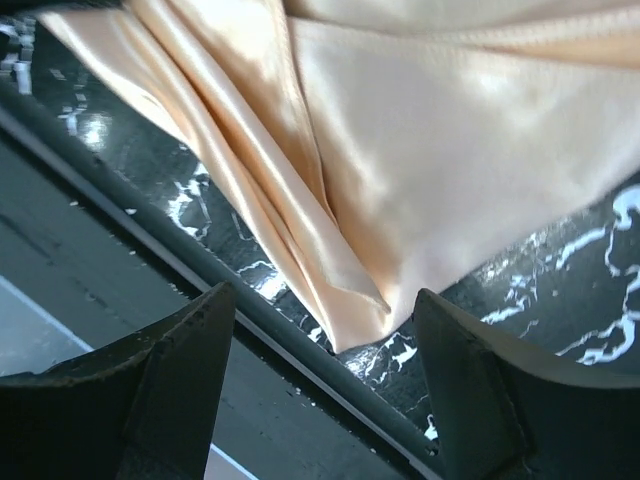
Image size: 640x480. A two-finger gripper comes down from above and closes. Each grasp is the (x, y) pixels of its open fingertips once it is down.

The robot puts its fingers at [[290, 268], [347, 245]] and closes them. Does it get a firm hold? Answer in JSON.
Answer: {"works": false, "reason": "too_narrow"}

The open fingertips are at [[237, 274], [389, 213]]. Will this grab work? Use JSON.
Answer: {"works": true}

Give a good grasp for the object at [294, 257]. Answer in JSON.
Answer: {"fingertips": [[241, 259], [340, 177]]}

